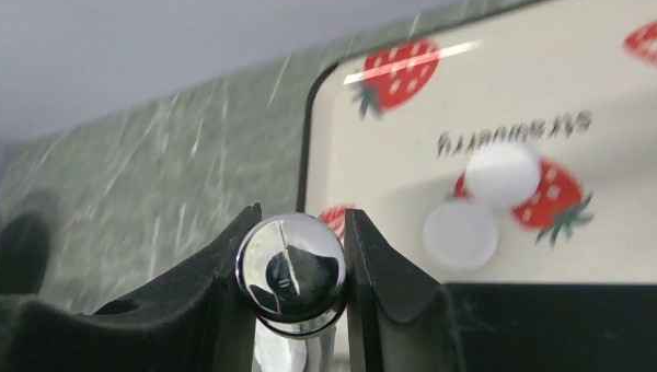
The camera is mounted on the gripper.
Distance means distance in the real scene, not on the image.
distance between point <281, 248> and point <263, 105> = 16.8 inches
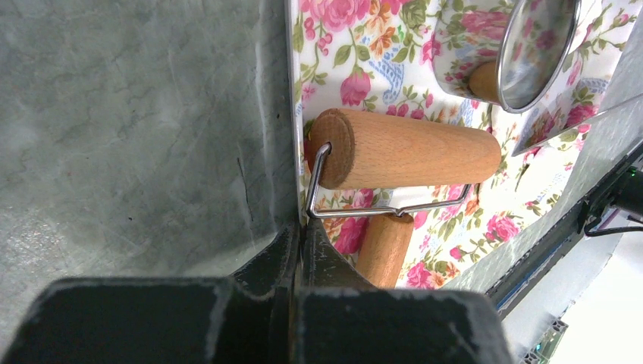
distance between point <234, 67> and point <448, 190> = 6.1 inches
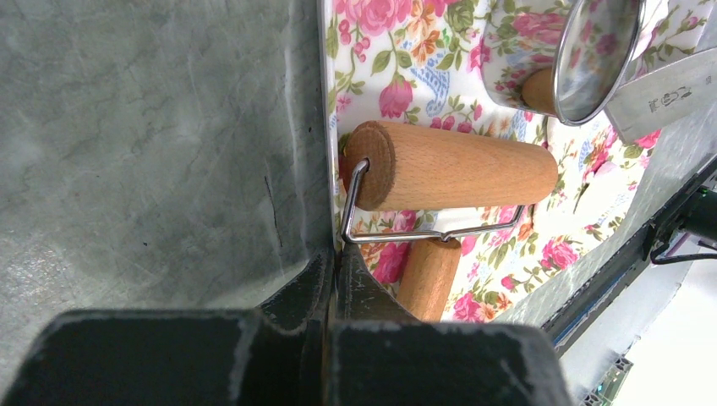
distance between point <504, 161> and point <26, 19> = 5.7 inches
